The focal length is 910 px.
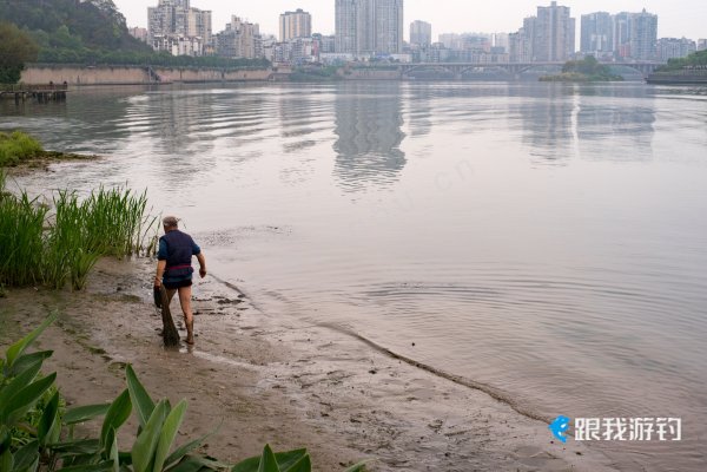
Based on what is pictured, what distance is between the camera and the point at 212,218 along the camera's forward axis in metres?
23.9

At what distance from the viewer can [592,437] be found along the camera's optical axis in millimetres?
9039

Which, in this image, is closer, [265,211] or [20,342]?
[20,342]

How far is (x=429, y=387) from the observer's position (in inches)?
408

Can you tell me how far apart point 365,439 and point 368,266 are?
9.45 m

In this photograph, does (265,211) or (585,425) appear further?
(265,211)

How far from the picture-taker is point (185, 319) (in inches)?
451

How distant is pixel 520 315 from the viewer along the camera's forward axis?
14.1 m

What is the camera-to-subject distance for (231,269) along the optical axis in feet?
56.9

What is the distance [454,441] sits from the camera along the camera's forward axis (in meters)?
8.72

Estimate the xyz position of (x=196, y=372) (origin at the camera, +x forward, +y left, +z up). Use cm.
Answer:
(1028, 177, -153)

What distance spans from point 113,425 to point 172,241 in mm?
7105

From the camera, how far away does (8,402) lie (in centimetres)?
446

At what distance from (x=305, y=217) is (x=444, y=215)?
12.7 ft

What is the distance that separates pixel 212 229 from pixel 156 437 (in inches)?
723

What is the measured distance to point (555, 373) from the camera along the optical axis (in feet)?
36.7

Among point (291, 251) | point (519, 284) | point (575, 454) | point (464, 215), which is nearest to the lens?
point (575, 454)

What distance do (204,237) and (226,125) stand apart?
4122 centimetres

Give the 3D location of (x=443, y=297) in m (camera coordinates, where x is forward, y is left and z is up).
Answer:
(15.27, -1.51, -1.03)

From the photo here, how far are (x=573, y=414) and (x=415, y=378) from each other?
1.89 metres

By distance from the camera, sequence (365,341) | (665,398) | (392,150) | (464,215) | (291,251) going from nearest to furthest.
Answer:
(665,398) → (365,341) → (291,251) → (464,215) → (392,150)

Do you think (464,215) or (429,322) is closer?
(429,322)

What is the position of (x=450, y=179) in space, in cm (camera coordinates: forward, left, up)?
(3319, -353, 203)
